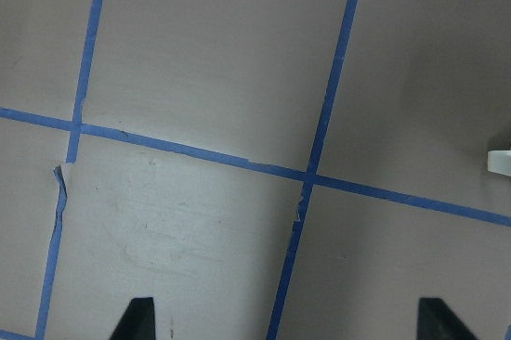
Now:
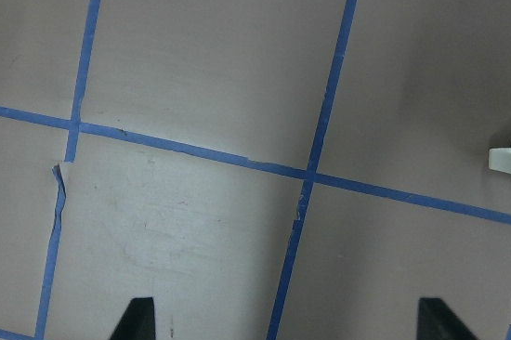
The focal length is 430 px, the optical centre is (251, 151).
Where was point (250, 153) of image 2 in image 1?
[250, 155]
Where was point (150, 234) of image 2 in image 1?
[150, 235]
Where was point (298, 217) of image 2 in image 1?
[298, 219]
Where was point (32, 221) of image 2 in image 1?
[33, 222]
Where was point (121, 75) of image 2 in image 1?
[122, 77]
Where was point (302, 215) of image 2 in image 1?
[302, 216]
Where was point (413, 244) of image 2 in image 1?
[412, 246]
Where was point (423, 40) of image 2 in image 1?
[422, 43]
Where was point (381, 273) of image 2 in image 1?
[380, 275]
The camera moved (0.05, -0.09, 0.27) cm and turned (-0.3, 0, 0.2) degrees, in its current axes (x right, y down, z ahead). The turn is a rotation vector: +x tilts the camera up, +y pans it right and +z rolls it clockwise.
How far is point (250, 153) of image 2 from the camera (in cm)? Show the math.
In image 1: (250, 155)
Lens distortion: small
Corrected for the turn = (250, 155) rotated by (0.3, 0, -0.2) degrees = (250, 153)
Disparity in x = 250 − 250 = 0 px, too small to triangulate
Depth by eye ≈ 43.0 cm
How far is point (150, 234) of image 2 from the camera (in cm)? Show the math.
In image 1: (150, 235)
Lens distortion: small
Corrected for the turn = (150, 235) rotated by (0.3, 0, -0.2) degrees = (150, 233)
Disparity in y = 233 − 234 = -1 px, too small to triangulate
Depth by eye ≈ 44.3 cm
